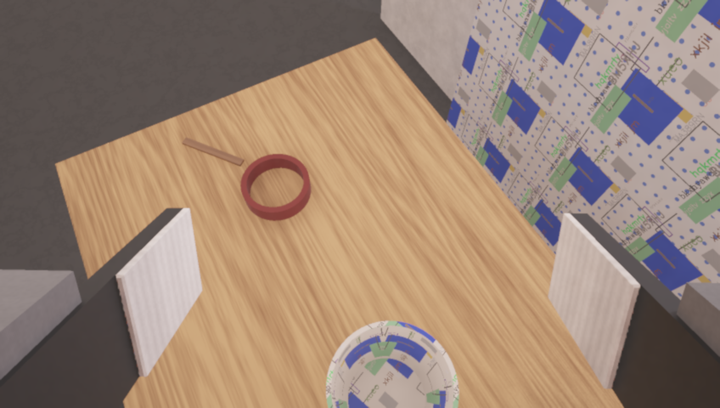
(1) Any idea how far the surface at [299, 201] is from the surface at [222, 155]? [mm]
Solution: ~148 mm
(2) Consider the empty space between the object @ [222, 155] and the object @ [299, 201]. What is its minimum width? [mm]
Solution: ~24 mm
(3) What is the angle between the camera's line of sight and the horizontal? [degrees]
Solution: ~61 deg
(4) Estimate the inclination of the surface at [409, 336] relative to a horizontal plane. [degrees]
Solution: ~85 deg
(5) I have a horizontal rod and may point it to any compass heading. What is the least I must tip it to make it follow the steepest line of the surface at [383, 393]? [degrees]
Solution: ~0 deg
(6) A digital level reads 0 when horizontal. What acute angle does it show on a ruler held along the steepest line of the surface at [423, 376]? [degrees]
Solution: ~77 deg
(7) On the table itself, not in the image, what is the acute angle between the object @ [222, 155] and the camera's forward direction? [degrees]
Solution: ~67 deg
